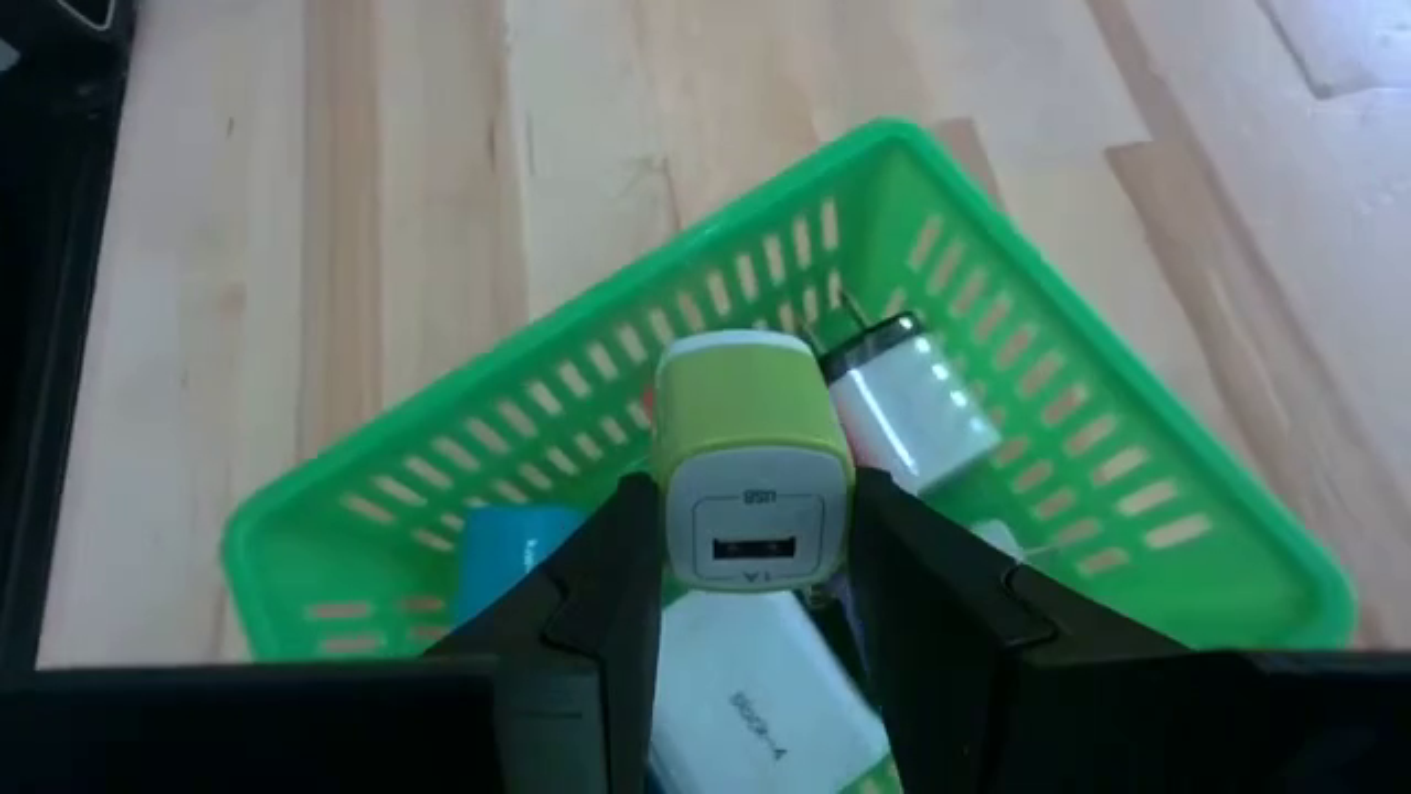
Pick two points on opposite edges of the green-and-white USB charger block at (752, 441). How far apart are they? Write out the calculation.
Physical size ≈ 4.2 cm
Opposite edges: (752, 331), (752, 589)
Apparent size = 589 - 331 = 258 px
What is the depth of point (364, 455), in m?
0.132
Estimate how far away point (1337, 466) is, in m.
0.160
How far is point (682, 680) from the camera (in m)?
0.135
